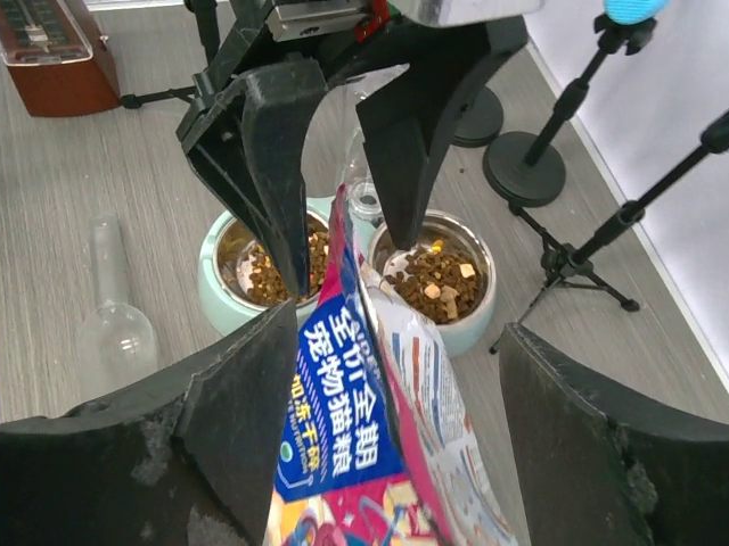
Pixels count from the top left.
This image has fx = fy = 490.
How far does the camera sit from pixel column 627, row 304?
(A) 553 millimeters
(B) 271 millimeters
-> A
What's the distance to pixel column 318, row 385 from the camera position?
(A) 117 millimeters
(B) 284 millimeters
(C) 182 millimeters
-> B
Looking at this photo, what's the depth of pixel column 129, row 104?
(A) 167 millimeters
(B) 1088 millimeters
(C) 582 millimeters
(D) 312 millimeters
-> C
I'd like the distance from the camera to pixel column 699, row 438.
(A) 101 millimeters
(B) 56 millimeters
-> B
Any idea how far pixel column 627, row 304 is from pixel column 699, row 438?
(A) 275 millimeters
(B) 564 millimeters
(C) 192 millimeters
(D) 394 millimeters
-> B
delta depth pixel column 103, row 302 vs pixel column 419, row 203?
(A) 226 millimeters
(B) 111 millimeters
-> A
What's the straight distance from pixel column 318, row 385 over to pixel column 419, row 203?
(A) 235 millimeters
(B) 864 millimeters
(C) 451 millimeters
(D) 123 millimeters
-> D
